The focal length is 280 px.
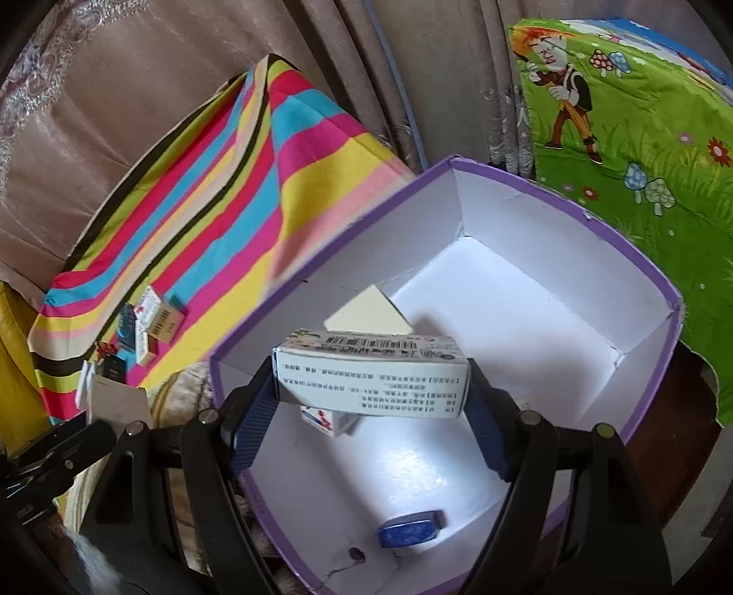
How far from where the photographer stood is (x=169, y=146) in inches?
19.60

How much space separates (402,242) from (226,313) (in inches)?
7.33

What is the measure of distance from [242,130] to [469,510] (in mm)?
655

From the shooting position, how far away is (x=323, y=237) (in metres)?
0.234

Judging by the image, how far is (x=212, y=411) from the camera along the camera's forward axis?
72 mm

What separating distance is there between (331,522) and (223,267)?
0.276 m

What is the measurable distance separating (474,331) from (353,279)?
0.424 ft

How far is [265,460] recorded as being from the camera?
17.8 centimetres

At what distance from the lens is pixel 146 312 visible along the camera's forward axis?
0.238 meters

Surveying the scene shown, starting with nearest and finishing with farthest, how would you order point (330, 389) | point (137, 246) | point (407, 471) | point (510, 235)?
point (330, 389)
point (407, 471)
point (510, 235)
point (137, 246)

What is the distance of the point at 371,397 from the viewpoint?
0.095m

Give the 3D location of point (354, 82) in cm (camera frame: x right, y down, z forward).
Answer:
(-3.7, -44.7, 50.5)

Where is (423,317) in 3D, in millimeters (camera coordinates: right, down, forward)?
(55, 33, 290)

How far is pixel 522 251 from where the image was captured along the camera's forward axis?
254 millimetres

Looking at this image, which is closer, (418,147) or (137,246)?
(137,246)

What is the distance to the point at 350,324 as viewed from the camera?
7.97 inches

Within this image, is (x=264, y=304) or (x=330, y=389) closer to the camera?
(x=330, y=389)

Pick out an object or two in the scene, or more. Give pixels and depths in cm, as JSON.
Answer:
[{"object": "small red-and-blue printed box", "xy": [328, 421], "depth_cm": 22.2}, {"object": "cream box", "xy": [371, 311], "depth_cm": 20.1}, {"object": "white medicine box", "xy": [371, 380], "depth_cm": 9.4}]
